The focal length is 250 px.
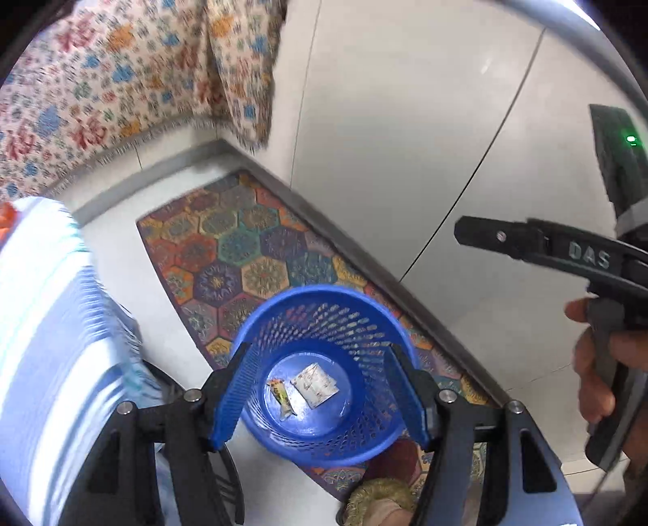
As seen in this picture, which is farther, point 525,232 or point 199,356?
point 199,356

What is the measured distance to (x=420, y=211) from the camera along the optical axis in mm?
427

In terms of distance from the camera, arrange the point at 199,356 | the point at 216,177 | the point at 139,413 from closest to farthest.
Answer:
the point at 139,413 < the point at 199,356 < the point at 216,177

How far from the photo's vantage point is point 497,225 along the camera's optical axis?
10.2 centimetres

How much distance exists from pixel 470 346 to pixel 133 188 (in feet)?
3.917

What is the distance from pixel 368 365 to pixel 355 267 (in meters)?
0.333

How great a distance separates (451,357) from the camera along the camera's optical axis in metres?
0.596

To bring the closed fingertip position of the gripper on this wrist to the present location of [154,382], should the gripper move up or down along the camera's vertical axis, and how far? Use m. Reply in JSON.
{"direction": "down", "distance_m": 0.099}

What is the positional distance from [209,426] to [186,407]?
11mm

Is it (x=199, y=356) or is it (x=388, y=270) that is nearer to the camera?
(x=199, y=356)

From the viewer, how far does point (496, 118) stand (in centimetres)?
22.7

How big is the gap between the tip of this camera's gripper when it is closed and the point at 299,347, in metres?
0.398

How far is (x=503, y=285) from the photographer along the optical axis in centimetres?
36.1

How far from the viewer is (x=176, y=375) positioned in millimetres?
463

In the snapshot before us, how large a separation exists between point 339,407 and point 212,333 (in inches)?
13.06

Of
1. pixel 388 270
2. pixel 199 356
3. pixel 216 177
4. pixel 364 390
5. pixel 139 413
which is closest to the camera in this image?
pixel 139 413

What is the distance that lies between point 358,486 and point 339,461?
29.5cm

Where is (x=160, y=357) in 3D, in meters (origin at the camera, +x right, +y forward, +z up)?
(-0.374, 0.474, -0.185)

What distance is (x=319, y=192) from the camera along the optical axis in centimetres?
61.3

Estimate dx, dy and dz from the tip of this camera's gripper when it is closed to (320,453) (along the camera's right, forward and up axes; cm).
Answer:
(0.1, 13.7, -19.5)

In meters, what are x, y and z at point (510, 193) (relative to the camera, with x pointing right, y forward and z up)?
(0.287, 0.275, 0.129)

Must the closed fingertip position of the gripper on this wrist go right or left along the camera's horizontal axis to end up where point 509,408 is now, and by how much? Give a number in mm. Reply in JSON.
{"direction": "right", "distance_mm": 67}

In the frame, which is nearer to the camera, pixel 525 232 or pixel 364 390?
pixel 525 232

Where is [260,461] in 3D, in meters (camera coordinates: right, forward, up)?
(-0.125, 0.406, -0.383)

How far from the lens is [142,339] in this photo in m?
0.483

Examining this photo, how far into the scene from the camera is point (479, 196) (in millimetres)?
321

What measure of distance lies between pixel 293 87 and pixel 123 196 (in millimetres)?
733
